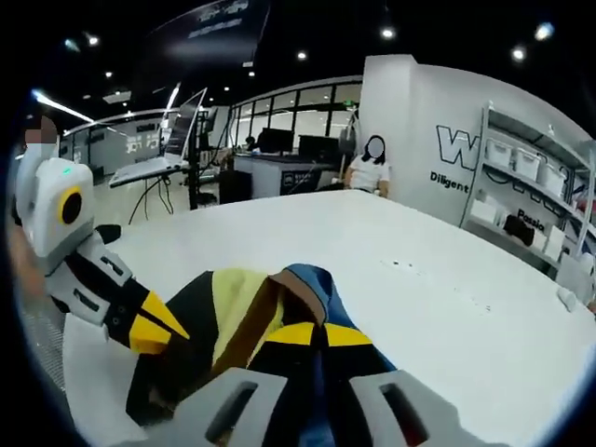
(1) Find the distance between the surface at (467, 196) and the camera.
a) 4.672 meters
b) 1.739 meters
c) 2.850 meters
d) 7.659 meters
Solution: b)
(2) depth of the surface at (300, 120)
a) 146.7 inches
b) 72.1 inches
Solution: a)
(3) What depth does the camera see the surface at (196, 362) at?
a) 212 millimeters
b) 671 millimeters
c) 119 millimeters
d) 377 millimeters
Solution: c)
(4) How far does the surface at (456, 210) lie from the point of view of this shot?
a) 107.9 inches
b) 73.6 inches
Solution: b)
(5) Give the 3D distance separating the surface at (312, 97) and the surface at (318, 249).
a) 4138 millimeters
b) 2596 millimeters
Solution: a)
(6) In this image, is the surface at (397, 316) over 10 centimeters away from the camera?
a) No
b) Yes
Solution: b)
